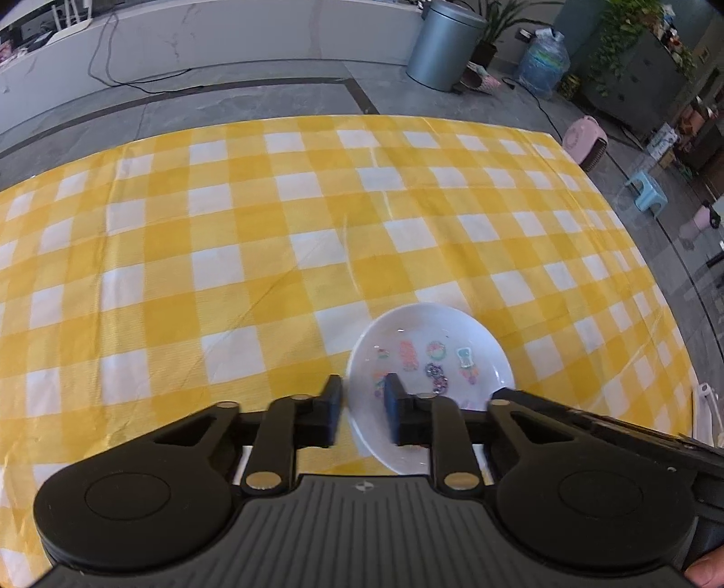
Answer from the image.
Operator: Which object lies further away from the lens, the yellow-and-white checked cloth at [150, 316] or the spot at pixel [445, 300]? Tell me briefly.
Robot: The spot at pixel [445, 300], I'd say.
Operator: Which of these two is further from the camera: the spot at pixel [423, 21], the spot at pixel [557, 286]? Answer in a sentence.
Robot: The spot at pixel [423, 21] lies farther out.
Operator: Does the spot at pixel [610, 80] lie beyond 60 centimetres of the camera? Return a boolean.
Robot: true
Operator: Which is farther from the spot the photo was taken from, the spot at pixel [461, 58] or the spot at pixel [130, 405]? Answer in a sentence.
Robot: The spot at pixel [461, 58] is further away.
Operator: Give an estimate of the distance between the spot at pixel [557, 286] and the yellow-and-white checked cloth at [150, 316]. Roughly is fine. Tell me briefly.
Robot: Roughly 29 centimetres in a straight line.
